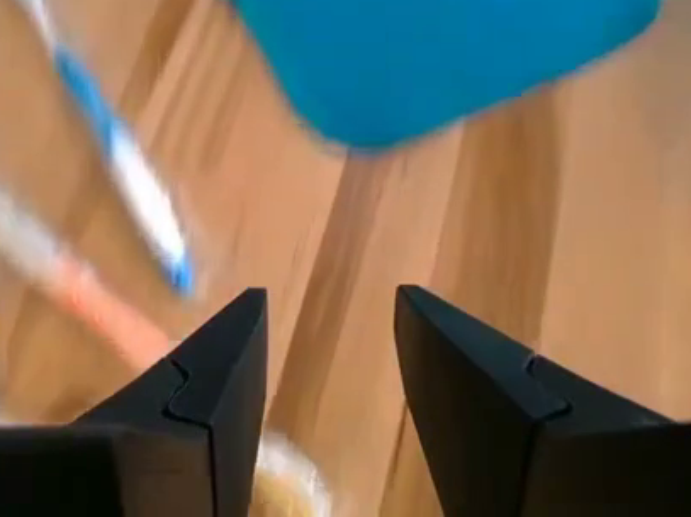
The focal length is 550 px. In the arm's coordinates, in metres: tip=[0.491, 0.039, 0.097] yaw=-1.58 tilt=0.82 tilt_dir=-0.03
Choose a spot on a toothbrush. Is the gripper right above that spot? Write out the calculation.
Toothbrush: at (138, 185)
Spot straight below the gripper: (312, 381)
Offset right in the image ≈ -0.067 m
Offset up in the image ≈ 0.071 m
Image right, in the arm's axes = (cos(yaw), sin(yaw)) = (cos(-1.58), sin(-1.58)) = (-0.009, -1.000)
Image up, in the arm's axes = (-sin(yaw), cos(yaw)) = (1.000, -0.009)
Move = offset right × image right + offset up × image up = -0.067 × (-0.009, -1.000) + 0.071 × (1.000, -0.009) = (0.072, 0.066) m
Goal = tip + move = (0.491, 0.039) + (0.072, 0.066) = (0.563, 0.105) m
Distance to move = √(0.072² + 0.066²) = 0.098 m
Lined up (within 0.02 m)? 0.098 ≥ 0.02, so no
